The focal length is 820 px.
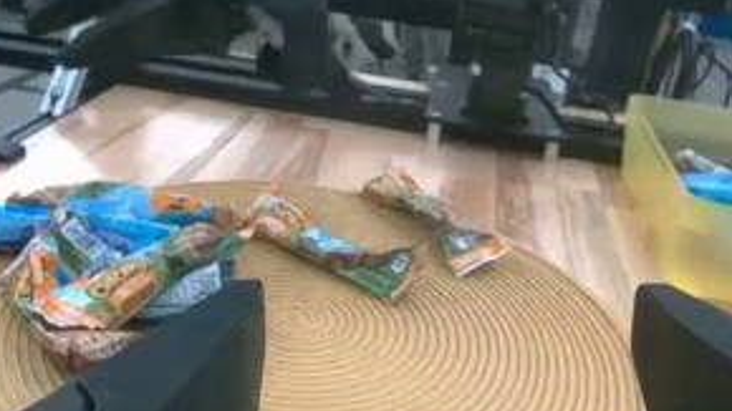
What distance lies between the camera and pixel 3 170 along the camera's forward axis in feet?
1.718

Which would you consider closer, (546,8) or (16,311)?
(16,311)

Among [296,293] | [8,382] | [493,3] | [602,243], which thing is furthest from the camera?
[493,3]

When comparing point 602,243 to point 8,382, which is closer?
point 8,382

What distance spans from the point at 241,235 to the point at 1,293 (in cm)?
12.4

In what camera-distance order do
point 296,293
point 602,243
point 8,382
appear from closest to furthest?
point 8,382, point 296,293, point 602,243

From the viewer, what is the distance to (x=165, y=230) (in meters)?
0.440

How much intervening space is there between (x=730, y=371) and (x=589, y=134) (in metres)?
0.652

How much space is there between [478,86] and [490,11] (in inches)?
2.59

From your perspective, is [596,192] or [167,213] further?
[596,192]

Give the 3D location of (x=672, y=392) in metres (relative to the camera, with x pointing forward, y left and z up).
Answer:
(0.095, -0.035, -0.021)

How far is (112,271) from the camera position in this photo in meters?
0.397

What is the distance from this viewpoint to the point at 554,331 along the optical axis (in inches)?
18.14

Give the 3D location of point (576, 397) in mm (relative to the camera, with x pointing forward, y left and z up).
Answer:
(410, -104, -95)

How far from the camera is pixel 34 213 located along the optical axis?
0.453 metres

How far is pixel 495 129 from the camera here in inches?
27.41

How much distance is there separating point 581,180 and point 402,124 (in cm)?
15.6

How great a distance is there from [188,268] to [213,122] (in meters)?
0.254

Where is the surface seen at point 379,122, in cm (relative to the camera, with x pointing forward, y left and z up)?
(69.6, -1.2, 7.1)

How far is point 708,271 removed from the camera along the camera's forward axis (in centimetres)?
51.4

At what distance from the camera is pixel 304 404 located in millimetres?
378

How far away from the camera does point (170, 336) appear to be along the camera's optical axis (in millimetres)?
86

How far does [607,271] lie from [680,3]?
58.9 cm
